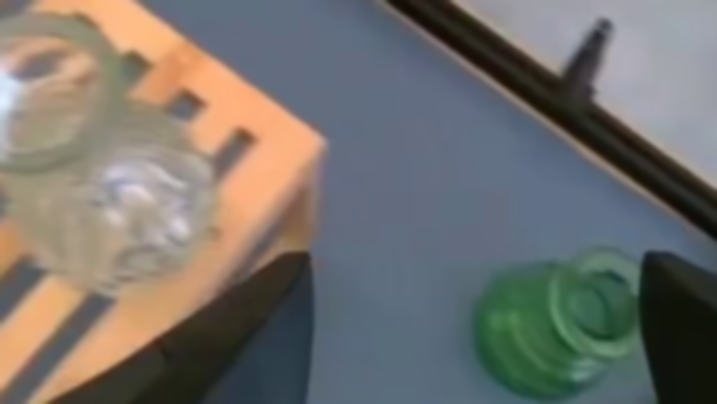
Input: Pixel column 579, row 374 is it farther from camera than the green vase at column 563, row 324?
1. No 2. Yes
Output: 2
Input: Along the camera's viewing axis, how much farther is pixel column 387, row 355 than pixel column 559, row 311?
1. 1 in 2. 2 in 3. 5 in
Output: 3
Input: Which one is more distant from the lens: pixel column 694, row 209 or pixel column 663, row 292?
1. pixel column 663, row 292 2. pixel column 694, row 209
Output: 2
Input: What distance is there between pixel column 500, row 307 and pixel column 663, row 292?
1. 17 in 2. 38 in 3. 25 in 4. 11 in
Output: 4
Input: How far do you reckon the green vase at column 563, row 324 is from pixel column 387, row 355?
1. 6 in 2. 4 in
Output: 1
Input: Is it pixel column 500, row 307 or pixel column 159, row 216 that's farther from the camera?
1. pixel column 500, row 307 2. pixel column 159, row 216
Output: 1
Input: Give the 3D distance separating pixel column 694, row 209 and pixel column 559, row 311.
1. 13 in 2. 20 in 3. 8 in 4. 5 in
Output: 3
